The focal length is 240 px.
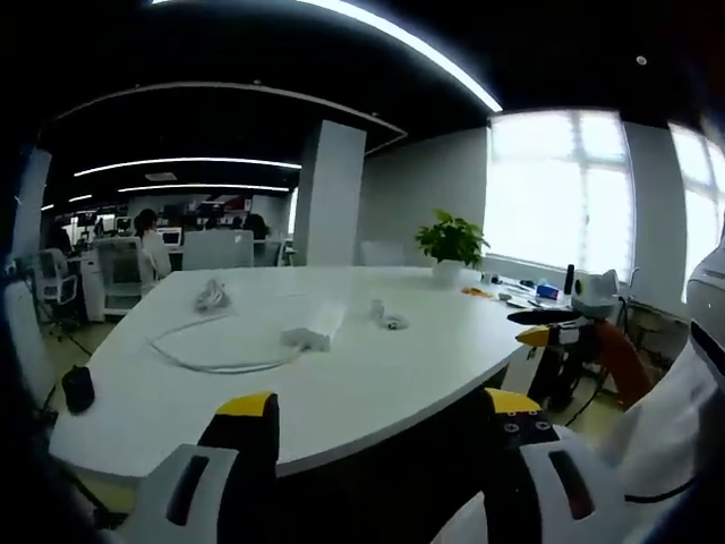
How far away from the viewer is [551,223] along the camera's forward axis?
1.77 m

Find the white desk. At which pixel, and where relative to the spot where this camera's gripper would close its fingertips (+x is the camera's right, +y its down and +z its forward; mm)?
[340, 391], offset (-40, 89, 162)

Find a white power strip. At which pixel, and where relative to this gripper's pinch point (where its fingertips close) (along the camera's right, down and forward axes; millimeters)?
(309,338), offset (-106, 44, 271)

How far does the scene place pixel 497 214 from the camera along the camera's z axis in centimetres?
223.7

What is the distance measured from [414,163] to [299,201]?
1736mm

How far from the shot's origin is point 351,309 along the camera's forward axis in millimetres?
637

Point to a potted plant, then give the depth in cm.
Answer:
[452,244], 106.0 cm

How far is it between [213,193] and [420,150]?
438.8 cm

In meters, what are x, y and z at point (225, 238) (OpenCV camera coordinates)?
(-0.858, -0.262, 1.191)

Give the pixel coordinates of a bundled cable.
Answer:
(211,297)

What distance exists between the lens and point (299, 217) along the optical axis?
3.17 m

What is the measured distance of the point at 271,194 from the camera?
15.764 feet

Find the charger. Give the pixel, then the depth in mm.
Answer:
(387, 316), 590 mm

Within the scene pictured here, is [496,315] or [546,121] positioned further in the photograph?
[546,121]

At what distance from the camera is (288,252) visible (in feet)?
8.62

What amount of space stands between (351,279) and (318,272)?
0.634ft

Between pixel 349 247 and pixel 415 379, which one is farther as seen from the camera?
pixel 349 247

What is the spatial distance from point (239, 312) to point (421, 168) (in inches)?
125.28

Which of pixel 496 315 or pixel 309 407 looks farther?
pixel 496 315

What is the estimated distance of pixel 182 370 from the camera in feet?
0.82

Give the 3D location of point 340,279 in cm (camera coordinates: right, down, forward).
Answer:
(-14.5, -1.9, 105.6)

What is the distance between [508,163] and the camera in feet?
6.71
